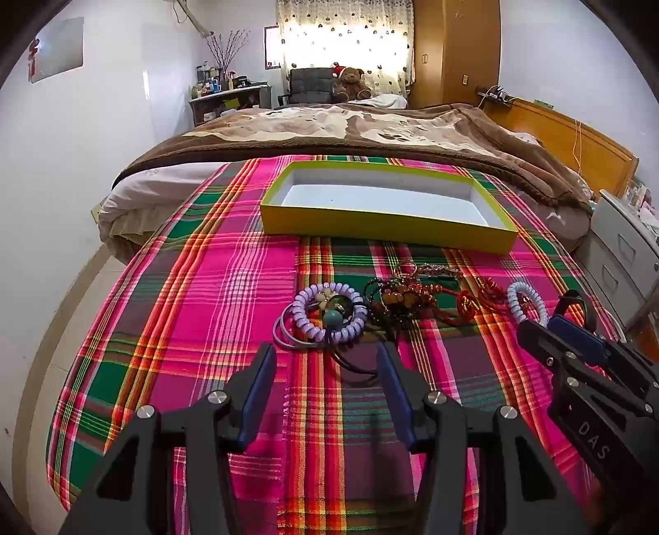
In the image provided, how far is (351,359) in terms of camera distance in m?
0.158

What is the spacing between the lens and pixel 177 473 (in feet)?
0.311

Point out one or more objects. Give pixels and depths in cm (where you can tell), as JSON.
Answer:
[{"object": "bright plaid cloth", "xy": [231, 288], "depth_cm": 20.0}, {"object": "flat yellow cardboard box", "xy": [387, 230], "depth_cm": 23.4}, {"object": "purple coil bracelet", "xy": [329, 309]}, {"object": "red knotted cord", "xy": [470, 304]}, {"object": "fuzzy brown blanket", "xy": [329, 136]}]

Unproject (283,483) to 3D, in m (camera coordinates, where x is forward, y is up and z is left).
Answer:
(0.100, -0.104, 0.022)

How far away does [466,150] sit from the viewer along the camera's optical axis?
0.730 metres

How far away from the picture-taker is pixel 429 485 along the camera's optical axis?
4.2cm

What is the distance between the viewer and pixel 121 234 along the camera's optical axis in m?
0.564

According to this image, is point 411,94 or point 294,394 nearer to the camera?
point 294,394

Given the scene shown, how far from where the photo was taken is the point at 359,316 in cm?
17.4

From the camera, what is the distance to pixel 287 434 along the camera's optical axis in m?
0.122

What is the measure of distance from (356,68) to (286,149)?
2226 mm

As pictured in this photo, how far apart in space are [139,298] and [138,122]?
1838 mm

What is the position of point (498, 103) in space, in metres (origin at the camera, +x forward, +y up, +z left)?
(1.187, 1.346, -1.291)

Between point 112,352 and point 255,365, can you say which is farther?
point 112,352

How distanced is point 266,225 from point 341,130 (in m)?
0.876

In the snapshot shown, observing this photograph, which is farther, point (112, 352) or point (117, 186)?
point (117, 186)

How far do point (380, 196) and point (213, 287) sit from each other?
0.234 metres

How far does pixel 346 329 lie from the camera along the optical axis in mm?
166
